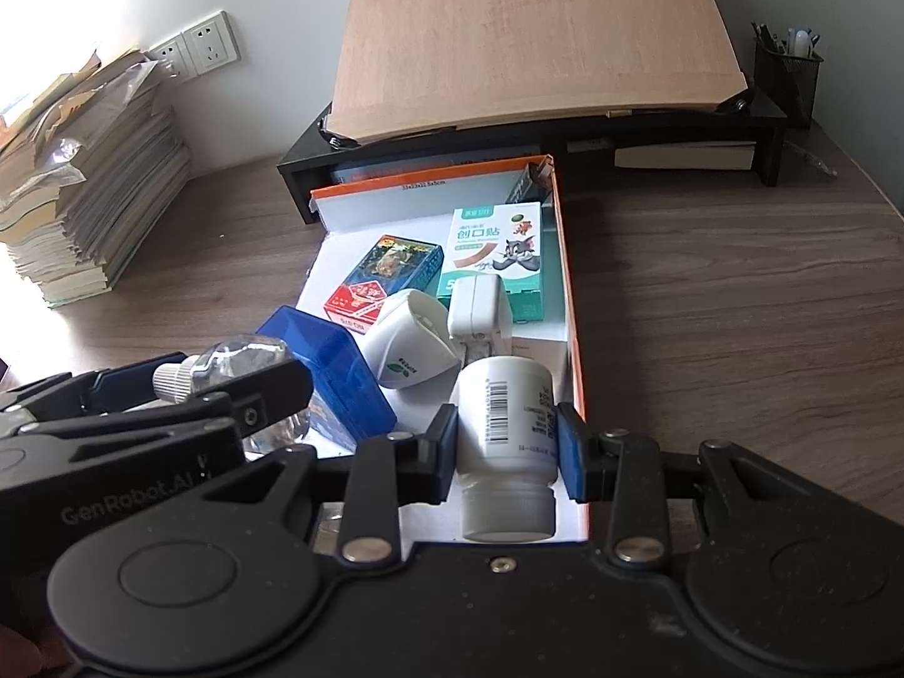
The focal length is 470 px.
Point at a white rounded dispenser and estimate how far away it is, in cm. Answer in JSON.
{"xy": [410, 347], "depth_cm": 26.3}
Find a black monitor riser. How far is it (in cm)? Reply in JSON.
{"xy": [301, 171], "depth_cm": 41.2}
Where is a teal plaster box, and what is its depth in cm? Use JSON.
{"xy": [501, 253], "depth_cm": 31.9}
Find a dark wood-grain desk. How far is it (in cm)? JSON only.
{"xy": [751, 315], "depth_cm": 28.7}
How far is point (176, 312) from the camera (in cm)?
39.4
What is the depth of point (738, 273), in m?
0.316
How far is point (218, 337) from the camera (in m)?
0.356
